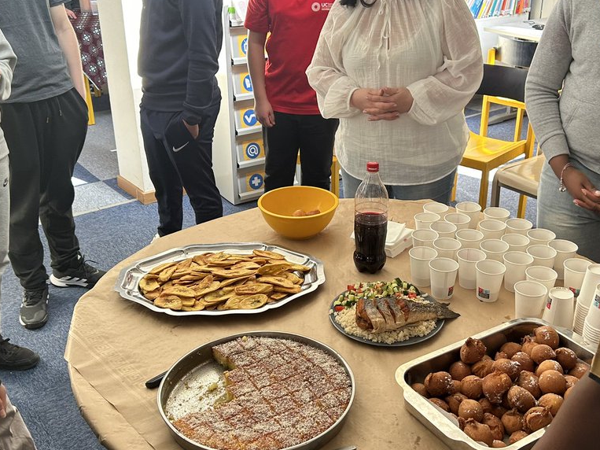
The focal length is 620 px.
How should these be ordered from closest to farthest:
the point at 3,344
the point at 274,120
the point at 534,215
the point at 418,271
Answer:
the point at 418,271, the point at 3,344, the point at 274,120, the point at 534,215

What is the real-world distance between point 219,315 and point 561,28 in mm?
1343

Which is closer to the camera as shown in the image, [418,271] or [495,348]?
[495,348]

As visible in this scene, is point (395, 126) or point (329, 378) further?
point (395, 126)

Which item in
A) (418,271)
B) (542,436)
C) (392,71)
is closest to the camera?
(542,436)

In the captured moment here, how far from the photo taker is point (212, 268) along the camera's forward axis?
1604 mm

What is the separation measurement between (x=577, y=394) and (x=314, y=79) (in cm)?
165

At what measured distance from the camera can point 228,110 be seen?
12.4 ft

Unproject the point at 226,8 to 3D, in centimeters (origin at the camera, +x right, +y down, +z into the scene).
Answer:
(-42, -124, 358)

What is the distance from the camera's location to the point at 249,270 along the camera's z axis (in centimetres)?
159

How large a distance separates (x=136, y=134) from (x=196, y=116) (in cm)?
120

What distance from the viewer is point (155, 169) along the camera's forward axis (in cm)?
314

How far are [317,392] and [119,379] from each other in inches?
16.1

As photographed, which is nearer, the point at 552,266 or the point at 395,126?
the point at 552,266

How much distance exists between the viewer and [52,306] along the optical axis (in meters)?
3.03

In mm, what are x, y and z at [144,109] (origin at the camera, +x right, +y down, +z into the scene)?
(-741, -551, 3001)

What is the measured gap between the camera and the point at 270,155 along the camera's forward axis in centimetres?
313

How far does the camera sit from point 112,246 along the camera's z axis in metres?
3.59

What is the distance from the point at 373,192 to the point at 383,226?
0.27m

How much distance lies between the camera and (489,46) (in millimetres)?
5554

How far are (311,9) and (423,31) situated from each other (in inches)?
36.8

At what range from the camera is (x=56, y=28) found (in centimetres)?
278

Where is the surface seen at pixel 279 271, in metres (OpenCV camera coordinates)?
(-0.05, 0.12, 1.60)
